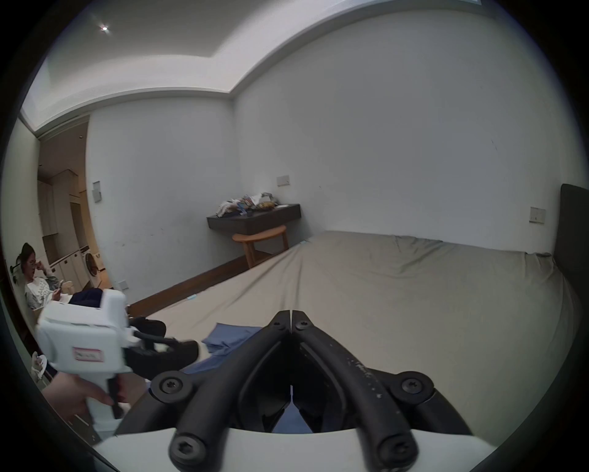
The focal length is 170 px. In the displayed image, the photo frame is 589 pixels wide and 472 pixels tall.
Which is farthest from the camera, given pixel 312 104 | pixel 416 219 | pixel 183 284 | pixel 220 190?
pixel 220 190

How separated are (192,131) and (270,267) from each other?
6.254ft

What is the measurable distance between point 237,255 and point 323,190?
1.46m

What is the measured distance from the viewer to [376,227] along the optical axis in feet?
3.92

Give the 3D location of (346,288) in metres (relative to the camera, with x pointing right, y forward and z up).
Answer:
(0.211, 0.675, -0.214)

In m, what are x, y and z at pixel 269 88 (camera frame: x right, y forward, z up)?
(-0.268, 1.408, 1.570)

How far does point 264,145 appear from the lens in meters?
1.72

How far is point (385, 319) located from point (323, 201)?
1.14 meters

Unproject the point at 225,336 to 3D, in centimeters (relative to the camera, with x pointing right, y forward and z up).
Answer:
(-22.9, 48.4, -33.0)

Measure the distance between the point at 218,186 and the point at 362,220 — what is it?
1688 mm

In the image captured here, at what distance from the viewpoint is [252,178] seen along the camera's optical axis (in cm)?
201.7

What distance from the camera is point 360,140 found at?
1072 mm

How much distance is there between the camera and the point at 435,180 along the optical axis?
2.678 ft

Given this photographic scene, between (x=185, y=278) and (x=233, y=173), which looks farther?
(x=233, y=173)

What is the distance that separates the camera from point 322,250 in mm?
1108

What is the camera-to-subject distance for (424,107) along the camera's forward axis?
0.68 metres

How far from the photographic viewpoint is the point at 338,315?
53.6cm

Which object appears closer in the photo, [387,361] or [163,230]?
[387,361]

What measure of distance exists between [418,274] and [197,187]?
7.112 feet

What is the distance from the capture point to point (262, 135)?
1691 millimetres

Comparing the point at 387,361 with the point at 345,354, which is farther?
the point at 387,361

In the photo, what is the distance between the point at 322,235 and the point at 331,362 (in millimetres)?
1341

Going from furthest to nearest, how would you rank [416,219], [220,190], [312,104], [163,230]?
[220,190] > [163,230] > [312,104] > [416,219]
